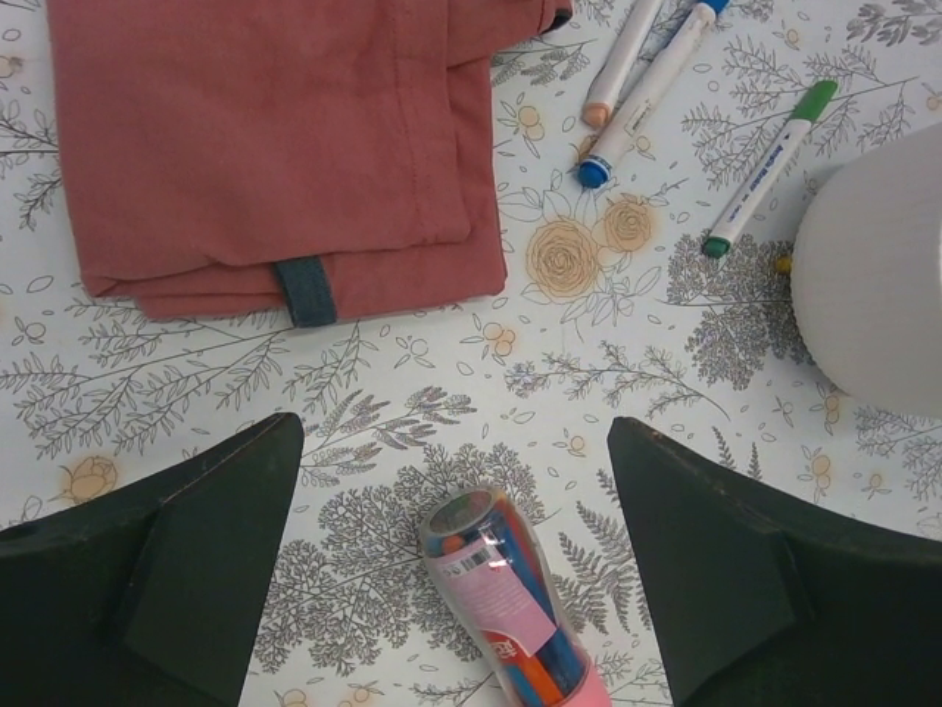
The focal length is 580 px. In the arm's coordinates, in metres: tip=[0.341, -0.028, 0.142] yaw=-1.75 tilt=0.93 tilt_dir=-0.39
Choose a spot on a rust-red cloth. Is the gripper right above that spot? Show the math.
Rust-red cloth: at (240, 136)
Going straight down, the gripper lands at: (386, 403)
Error right in the image ≈ -0.063 m
Error up in the image ≈ 0.105 m
Image right, in the arm's axes = (cos(yaw), sin(yaw)) = (cos(-1.75), sin(-1.75)) = (-0.178, -0.984)
Image up, in the arm's axes = (-sin(yaw), cos(yaw)) = (0.984, -0.178)
Move = error right × image right + error up × image up = -0.063 × (-0.178, -0.984) + 0.105 × (0.984, -0.178) = (0.115, 0.043) m
Target = tip + move = (0.341, -0.028) + (0.115, 0.043) = (0.456, 0.015) m
Length of the move = √(0.115² + 0.043²) = 0.123 m
Lined up (within 0.02 m)? 0.123 ≥ 0.02, so no
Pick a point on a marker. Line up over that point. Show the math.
Marker: at (810, 109)
Going straight down, the gripper lands at: (386, 403)
Error right in the image ≈ 0.230 m
Error up in the image ≈ 0.159 m
Image right, in the arm's axes = (cos(yaw), sin(yaw)) = (cos(-1.75), sin(-1.75)) = (-0.178, -0.984)
Image up, in the arm's axes = (-sin(yaw), cos(yaw)) = (0.984, -0.178)
Move = error right × image right + error up × image up = 0.230 × (-0.178, -0.984) + 0.159 × (0.984, -0.178) = (0.116, -0.255) m
Target = tip + move = (0.341, -0.028) + (0.116, -0.255) = (0.457, -0.283) m
Length of the move = √(0.116² + (-0.255)²) = 0.280 m
Lined up already (within 0.02 m)? 0.280 ≥ 0.02, so no
